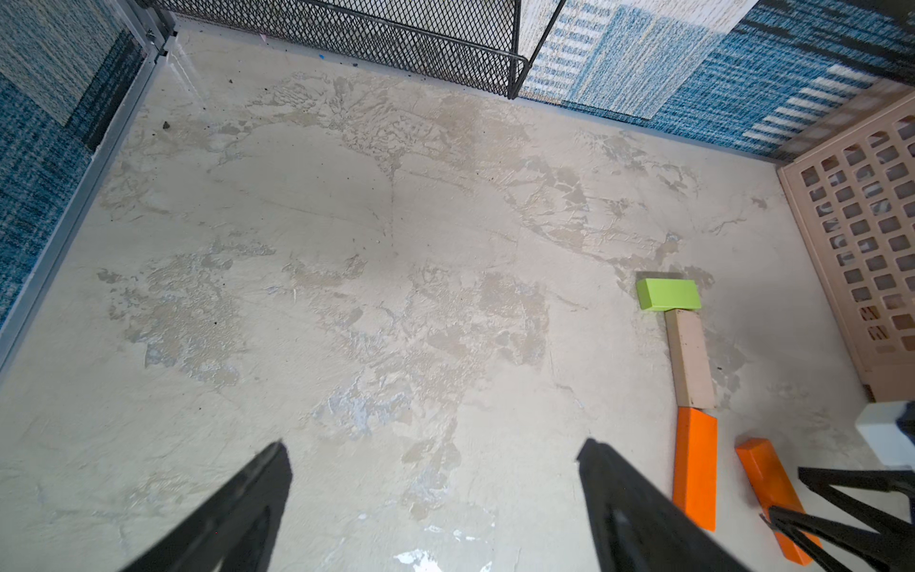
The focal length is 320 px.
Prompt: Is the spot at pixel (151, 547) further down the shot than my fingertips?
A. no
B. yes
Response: B

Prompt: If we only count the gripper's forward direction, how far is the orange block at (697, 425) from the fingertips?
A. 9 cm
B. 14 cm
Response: B

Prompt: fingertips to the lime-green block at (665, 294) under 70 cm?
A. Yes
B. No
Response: A

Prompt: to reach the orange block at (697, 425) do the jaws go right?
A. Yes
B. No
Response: A

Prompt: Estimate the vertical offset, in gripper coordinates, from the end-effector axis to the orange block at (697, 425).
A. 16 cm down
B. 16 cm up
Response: A

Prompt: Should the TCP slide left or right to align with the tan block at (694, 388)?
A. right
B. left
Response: A

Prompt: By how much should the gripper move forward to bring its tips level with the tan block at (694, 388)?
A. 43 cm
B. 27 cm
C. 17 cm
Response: C

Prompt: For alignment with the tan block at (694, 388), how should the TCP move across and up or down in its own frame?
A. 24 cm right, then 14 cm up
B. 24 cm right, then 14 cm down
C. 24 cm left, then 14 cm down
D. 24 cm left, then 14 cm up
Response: B

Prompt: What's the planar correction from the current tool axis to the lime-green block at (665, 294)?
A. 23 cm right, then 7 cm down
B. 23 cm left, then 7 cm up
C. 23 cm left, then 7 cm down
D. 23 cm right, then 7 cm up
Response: A

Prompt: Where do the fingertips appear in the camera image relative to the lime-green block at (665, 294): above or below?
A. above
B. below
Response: B

